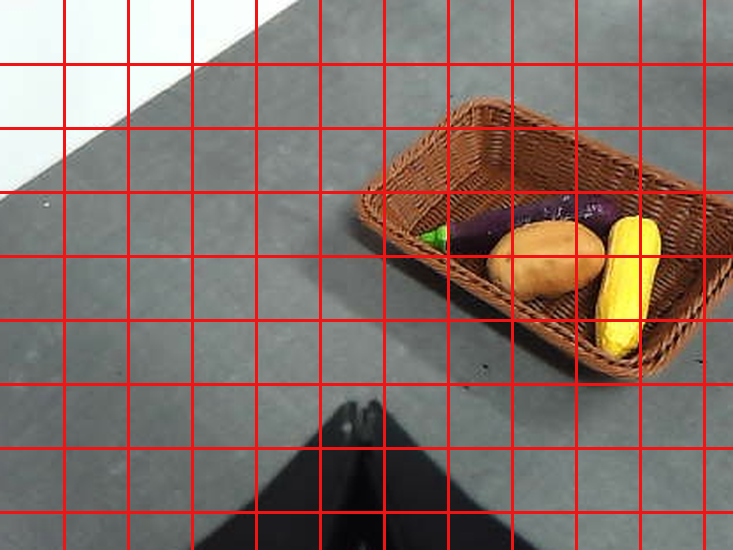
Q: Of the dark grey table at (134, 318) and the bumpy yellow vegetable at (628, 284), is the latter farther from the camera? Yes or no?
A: No.
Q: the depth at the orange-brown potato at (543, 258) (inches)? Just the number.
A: 25.2
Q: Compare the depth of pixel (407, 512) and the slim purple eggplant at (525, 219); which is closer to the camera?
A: pixel (407, 512)
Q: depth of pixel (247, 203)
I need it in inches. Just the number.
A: 31.5
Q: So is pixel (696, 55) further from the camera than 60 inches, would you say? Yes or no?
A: No.
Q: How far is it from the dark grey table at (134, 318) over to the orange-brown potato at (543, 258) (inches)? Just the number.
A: 14.4
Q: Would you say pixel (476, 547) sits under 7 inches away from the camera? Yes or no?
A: Yes.
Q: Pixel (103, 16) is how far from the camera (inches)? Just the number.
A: 32.5
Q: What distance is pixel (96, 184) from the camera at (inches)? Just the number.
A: 33.2
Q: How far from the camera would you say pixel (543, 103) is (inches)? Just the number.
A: 33.1
